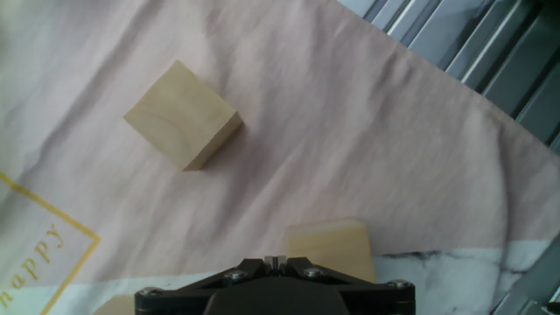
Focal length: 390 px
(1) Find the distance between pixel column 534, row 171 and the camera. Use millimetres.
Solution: I'd say 355 millimetres.
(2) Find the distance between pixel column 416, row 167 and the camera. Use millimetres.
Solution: I'd say 353 millimetres.
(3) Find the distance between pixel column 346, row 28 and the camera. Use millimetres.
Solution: I'd say 355 millimetres.
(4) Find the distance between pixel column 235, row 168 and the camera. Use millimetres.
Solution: I'd say 349 millimetres.
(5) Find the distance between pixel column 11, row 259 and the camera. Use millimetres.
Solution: I'd say 341 millimetres.
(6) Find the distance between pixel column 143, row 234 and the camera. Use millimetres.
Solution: I'd say 345 millimetres.
